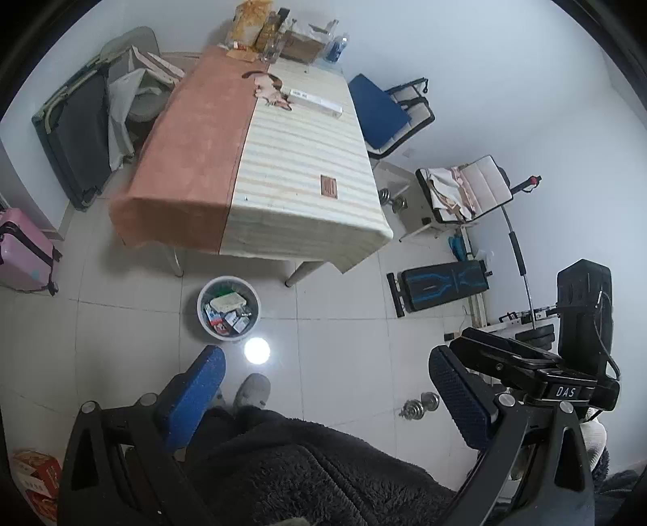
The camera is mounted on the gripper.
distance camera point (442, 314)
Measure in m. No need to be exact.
1.8m

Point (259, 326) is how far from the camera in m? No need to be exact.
1.1m

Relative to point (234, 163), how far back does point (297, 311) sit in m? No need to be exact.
0.7m

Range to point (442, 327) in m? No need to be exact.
1.7m

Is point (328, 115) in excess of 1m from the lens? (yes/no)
no

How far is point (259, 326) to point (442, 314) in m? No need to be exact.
1.4m

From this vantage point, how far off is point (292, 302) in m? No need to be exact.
1.3m

